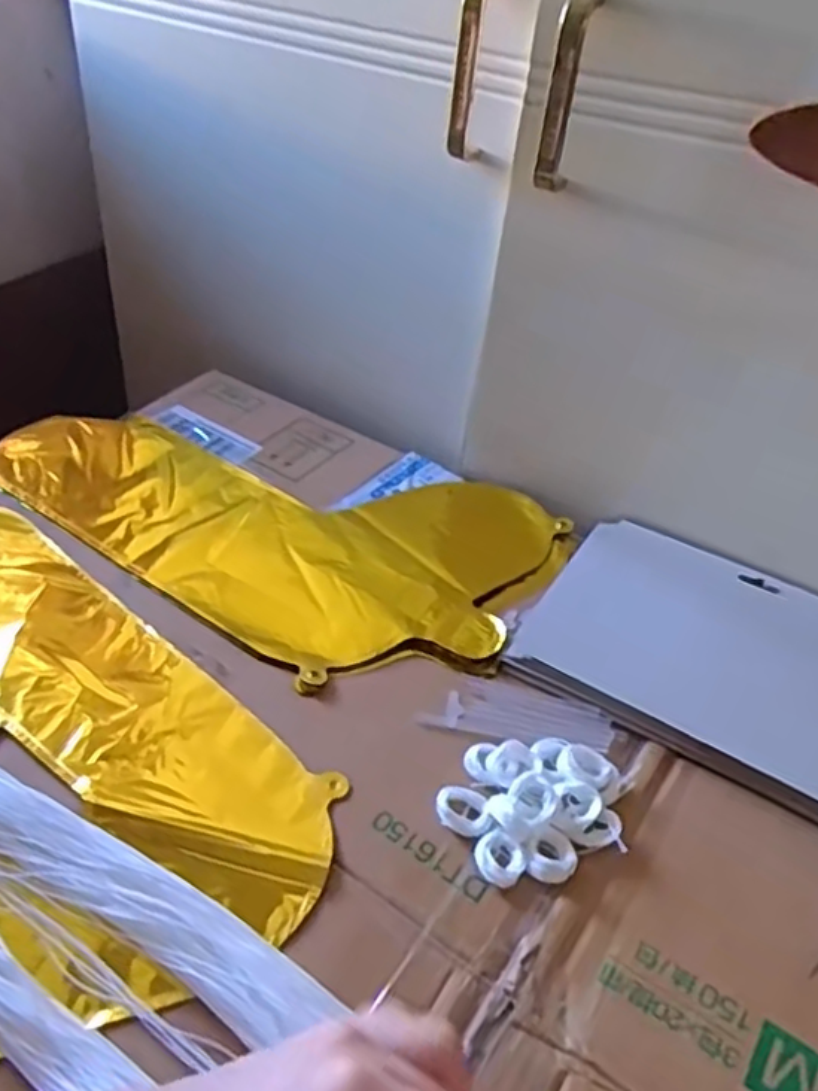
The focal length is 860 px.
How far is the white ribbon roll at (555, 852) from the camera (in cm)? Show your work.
Edges: (550, 827), (550, 884)
Actual span ≈ 2.8 cm
Span in pixels = 884 - 827 = 57 px
Depth = focal length × actual span / span in pixels = 860 × 2.8 / 57 = 42.2 cm
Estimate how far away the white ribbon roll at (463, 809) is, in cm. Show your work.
Edges: (439, 819), (492, 819)
Actual span ≈ 2.7 cm
Span in pixels = 492 - 439 = 53 px
Depth = focal length × actual span / span in pixels = 860 × 2.7 / 53 = 43.8 cm
